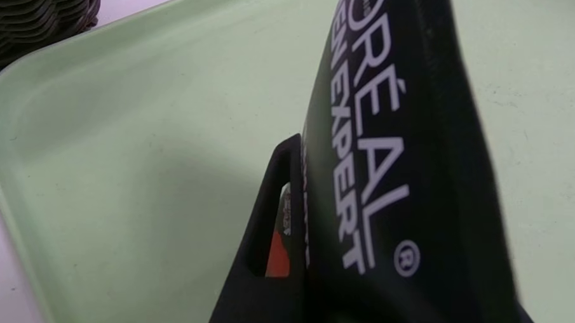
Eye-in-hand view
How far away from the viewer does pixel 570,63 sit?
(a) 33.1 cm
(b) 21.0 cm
(b) 21.0 cm
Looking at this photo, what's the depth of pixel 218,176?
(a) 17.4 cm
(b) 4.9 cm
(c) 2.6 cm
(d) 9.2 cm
(a) 17.4 cm
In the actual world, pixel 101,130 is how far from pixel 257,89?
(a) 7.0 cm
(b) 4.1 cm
(a) 7.0 cm
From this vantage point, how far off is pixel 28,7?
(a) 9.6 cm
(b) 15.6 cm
(b) 15.6 cm
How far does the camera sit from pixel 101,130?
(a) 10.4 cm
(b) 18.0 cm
(b) 18.0 cm
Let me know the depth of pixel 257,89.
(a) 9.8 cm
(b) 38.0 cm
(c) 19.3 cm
(c) 19.3 cm
